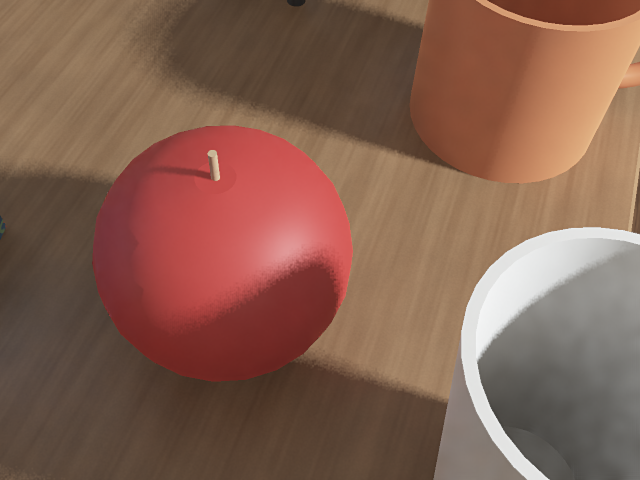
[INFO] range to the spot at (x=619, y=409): 20.3 cm
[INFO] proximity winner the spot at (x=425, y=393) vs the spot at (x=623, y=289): The spot at (x=623, y=289)
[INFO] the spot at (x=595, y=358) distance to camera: 20.0 cm
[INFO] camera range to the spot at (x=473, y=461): 15.9 cm
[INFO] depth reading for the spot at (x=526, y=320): 19.0 cm
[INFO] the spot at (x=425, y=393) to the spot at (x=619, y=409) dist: 6.7 cm
